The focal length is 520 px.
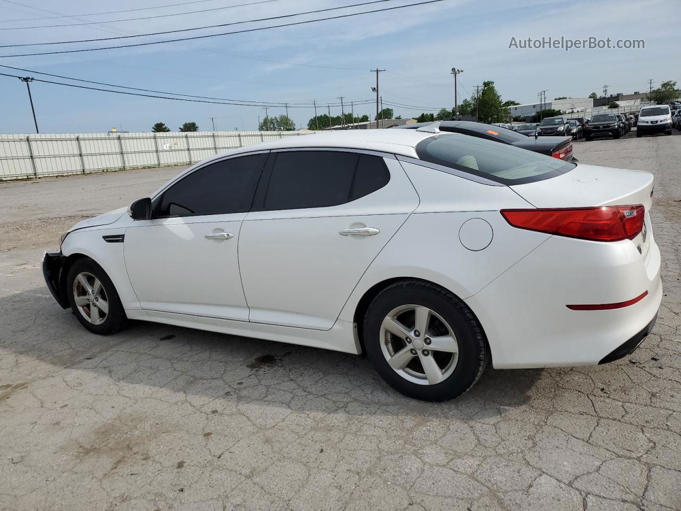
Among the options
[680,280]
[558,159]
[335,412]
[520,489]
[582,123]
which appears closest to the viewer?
[520,489]

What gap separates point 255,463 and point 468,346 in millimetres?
1270

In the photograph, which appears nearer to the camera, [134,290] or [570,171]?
[570,171]

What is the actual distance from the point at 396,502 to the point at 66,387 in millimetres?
2582

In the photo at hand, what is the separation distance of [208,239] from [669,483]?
117 inches

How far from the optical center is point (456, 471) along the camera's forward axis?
2447 millimetres

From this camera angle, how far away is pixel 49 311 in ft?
17.8

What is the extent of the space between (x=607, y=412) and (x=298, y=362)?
2016mm

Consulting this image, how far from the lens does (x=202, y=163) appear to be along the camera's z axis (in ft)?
13.0

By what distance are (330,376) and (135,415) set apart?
126 centimetres

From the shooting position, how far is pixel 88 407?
10.9ft

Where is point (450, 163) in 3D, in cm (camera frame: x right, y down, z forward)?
(64, -53, 299)

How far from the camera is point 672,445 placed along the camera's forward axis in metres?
2.48

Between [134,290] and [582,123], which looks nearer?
[134,290]

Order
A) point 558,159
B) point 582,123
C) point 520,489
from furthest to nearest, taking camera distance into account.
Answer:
point 582,123 > point 558,159 > point 520,489

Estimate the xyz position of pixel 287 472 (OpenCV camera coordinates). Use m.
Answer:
(-0.26, 1.07, 2.54)

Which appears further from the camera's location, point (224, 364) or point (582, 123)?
point (582, 123)

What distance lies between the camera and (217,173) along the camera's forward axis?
152 inches

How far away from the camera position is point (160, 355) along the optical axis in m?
4.09

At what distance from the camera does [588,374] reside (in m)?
3.23

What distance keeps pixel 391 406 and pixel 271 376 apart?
0.94 m

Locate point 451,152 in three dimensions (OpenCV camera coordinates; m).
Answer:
(0.69, -0.63, 3.17)

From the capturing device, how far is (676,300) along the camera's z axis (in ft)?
14.1
